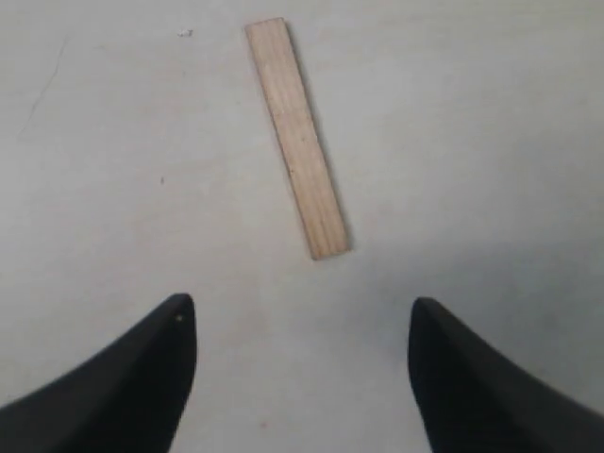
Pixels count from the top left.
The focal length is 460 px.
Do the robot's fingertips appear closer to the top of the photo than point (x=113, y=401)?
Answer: yes
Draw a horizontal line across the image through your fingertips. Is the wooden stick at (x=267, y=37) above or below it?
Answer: above
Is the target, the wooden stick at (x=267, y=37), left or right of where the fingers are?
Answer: left
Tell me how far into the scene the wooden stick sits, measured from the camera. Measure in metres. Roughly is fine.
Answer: 0.21 meters
